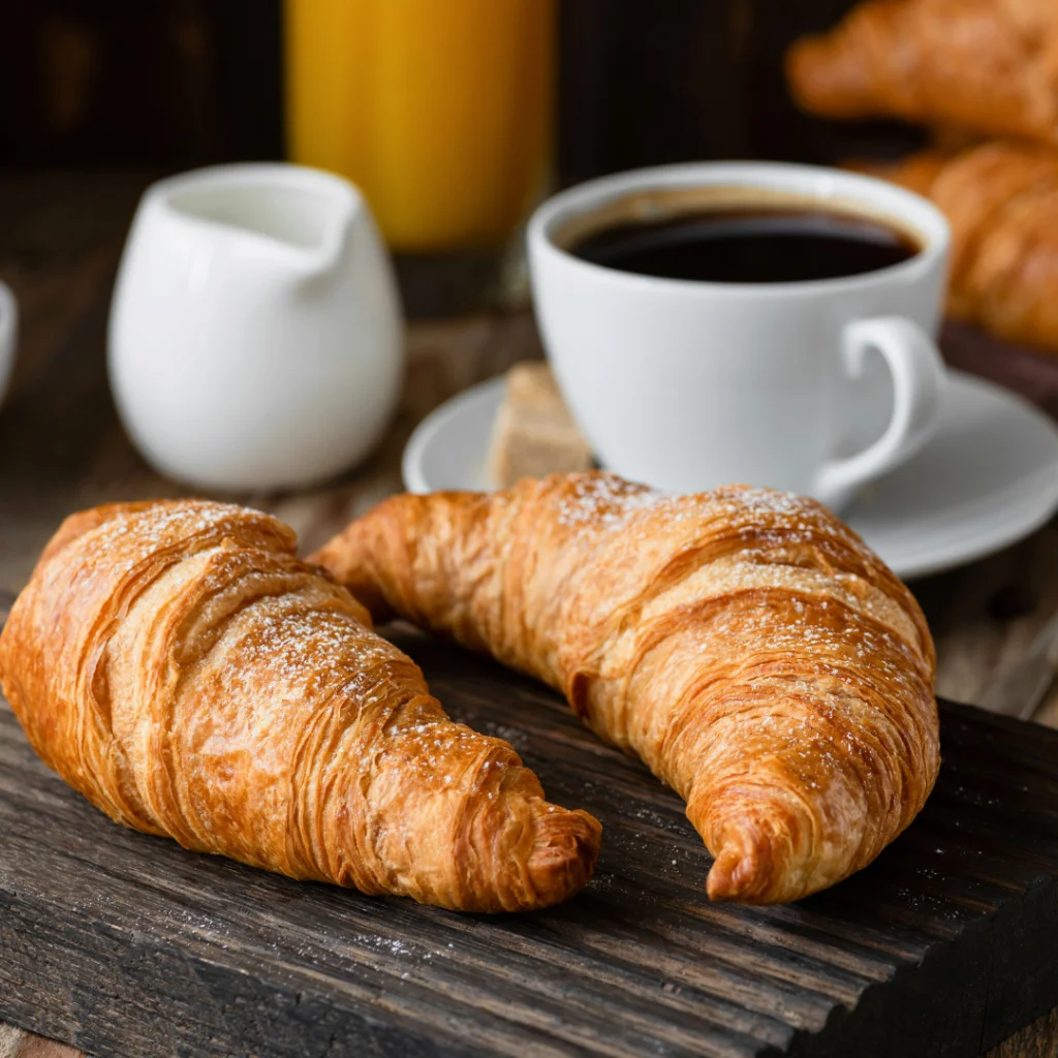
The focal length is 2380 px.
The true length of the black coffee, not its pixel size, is 3 in.
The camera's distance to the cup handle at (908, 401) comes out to 20 in.
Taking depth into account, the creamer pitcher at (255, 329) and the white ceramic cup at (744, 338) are 5 in apart.
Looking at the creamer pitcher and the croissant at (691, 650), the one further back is the creamer pitcher.
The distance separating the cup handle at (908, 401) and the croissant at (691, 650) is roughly 4 in.
